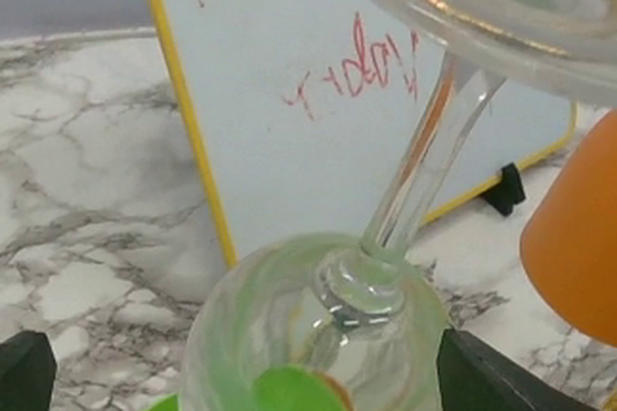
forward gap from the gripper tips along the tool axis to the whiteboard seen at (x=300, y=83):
0.285 metres.
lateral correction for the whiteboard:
Right 0.020 metres.
